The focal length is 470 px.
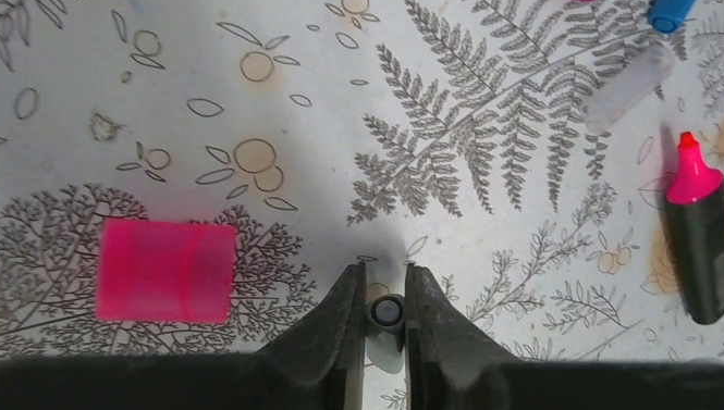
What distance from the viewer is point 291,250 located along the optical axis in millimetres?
143

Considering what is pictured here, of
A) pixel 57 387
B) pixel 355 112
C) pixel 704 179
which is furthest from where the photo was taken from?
pixel 704 179

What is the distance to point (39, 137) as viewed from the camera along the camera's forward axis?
0.384 feet

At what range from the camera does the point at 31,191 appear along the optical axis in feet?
0.389

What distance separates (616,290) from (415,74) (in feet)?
0.438

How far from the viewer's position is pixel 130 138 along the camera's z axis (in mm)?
123

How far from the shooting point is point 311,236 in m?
0.145

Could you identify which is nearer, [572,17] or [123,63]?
[123,63]

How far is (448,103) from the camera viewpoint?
15.1 cm

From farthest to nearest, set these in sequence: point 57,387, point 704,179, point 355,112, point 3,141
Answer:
point 704,179, point 355,112, point 3,141, point 57,387

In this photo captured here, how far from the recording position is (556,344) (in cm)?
19.0

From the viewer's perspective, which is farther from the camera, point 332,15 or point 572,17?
point 572,17

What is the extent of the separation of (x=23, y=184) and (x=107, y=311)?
36 mm

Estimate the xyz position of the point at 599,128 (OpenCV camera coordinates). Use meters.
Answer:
(0.092, -0.030, 0.175)

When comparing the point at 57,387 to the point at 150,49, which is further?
the point at 150,49

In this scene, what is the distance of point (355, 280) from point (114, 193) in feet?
0.215

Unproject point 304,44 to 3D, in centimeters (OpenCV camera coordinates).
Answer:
(-1.6, -4.5, 13.3)

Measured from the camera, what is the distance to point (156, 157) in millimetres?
126

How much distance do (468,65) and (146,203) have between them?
0.105 meters

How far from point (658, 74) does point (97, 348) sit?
0.702 ft

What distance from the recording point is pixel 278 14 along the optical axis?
129 mm

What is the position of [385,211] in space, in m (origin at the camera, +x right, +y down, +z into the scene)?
(0.008, 0.002, 0.151)
